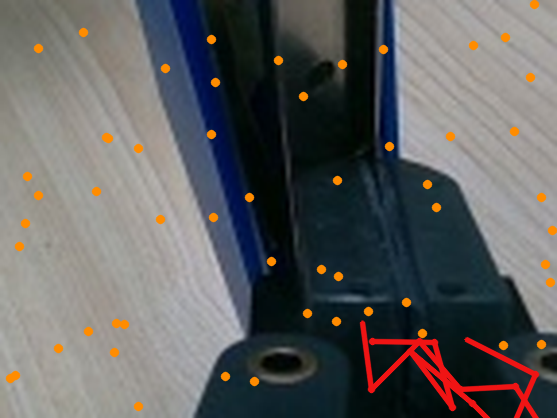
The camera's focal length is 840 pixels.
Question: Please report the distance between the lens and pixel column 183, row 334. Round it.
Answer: approximately 19 centimeters

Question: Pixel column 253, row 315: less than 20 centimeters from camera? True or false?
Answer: true

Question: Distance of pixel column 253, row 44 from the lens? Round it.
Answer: approximately 9 centimeters

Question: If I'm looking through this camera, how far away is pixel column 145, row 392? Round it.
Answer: approximately 19 centimeters

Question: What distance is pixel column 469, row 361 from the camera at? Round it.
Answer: approximately 8 centimeters

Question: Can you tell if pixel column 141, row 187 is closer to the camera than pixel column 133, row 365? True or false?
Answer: false

